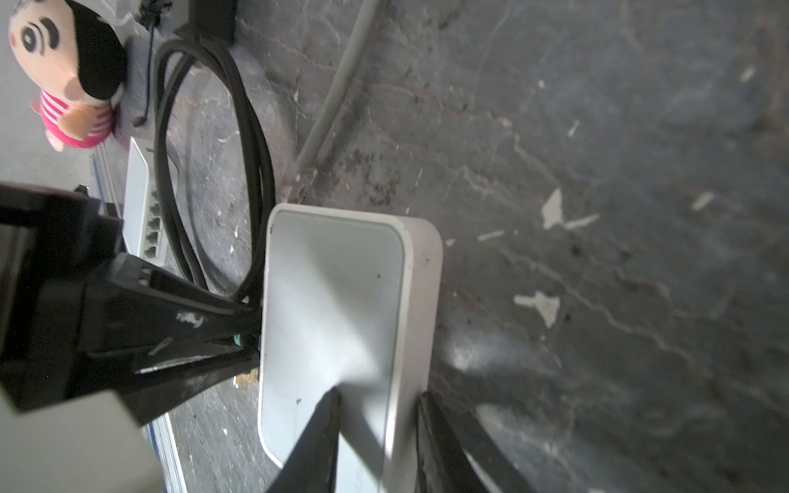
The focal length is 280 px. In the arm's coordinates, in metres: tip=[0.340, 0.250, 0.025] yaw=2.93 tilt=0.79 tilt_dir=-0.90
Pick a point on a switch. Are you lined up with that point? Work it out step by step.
Switch: pixel (337, 307)
Where the gripper would land if it went straight down: (375, 405)
Gap right in the image ≈ -0.009 m
Gap up in the image ≈ 0.032 m
Image right, in the arm's axes = (cos(yaw), sin(yaw)) = (cos(2.93), sin(2.93)) = (-0.978, 0.210)
Image up, in the arm's axes = (-sin(yaw), cos(yaw)) = (-0.210, -0.978)
Move = gap right × image right + gap up × image up = -0.009 × (-0.978, 0.210) + 0.032 × (-0.210, -0.978) = (0.002, -0.033) m
New position = tip + move = (0.340, 0.250) + (0.002, -0.033) = (0.342, 0.217) m
Length of the move = √(0.002² + (-0.033)²) = 0.033 m
Lined up (within 0.02 m)? 0.033 ≥ 0.02, so no
